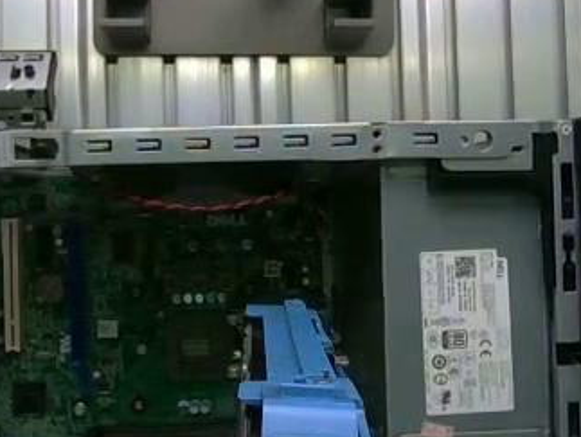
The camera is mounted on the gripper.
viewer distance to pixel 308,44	490 millimetres.
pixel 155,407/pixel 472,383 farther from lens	Pixel 155,407.
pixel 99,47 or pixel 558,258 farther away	Pixel 99,47.
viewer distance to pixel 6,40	475 millimetres.
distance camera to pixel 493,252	346 millimetres.
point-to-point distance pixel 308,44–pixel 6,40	209 millimetres.
